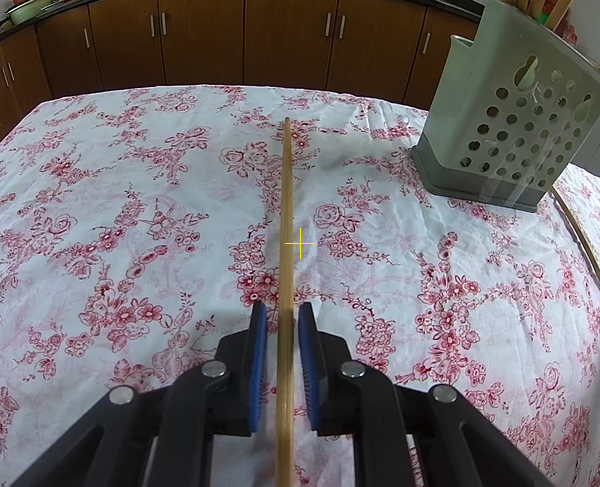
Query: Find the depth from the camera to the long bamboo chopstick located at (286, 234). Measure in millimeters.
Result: 156 millimeters
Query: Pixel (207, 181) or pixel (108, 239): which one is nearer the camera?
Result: Pixel (108, 239)
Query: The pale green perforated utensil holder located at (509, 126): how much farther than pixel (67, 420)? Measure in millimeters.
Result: 69 millimeters
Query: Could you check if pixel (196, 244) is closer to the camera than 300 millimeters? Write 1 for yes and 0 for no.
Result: 1
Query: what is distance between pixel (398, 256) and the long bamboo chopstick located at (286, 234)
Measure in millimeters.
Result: 63 millimeters
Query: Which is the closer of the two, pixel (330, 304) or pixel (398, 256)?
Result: Pixel (330, 304)
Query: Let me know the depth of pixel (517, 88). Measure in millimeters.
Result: 127 millimeters
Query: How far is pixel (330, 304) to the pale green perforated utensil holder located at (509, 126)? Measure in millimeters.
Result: 162 millimeters
